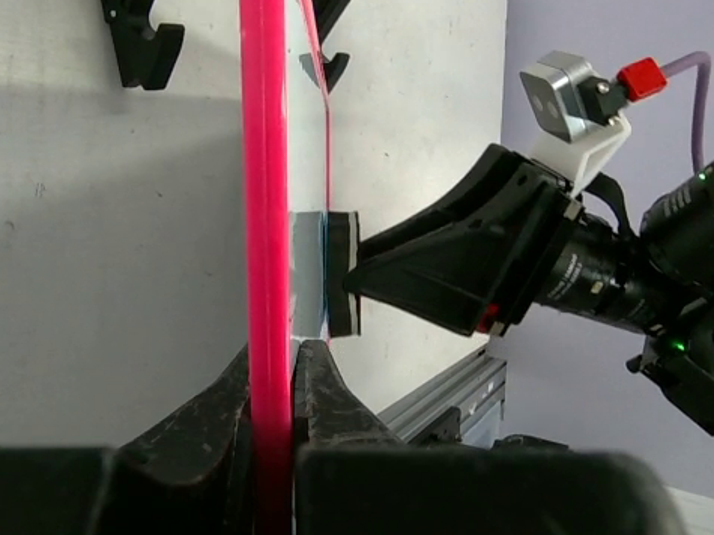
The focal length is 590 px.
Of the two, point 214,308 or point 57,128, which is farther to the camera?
point 214,308

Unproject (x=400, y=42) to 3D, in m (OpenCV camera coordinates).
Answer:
(0.037, -0.194, 0.519)

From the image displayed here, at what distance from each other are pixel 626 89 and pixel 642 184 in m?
0.492

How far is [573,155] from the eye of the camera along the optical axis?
33.5 cm

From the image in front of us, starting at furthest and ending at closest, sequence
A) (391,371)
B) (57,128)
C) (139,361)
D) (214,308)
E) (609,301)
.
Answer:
(391,371)
(609,301)
(214,308)
(139,361)
(57,128)

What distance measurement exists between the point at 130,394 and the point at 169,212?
9.7 centimetres

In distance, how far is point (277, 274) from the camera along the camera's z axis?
88 mm

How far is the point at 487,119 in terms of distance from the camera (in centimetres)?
74.4

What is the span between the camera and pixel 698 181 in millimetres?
331

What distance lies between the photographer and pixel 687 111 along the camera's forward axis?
2.390 ft

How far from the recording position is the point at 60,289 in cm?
25.3

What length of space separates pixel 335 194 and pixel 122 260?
0.202 metres

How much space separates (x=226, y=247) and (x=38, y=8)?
0.157 m

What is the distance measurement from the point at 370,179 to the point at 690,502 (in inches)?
15.19

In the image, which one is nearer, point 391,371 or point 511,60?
point 391,371

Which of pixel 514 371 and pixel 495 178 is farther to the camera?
pixel 514 371

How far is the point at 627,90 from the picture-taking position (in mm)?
316

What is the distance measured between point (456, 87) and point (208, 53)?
380mm

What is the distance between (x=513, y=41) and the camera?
2.657 ft

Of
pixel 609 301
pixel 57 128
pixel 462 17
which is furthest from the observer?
pixel 462 17

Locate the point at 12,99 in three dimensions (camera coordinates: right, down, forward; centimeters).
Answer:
(-13.8, -6.8, 22.7)

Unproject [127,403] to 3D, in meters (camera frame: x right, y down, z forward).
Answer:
(-0.118, 0.070, 0.291)

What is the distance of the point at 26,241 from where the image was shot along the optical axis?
0.237m
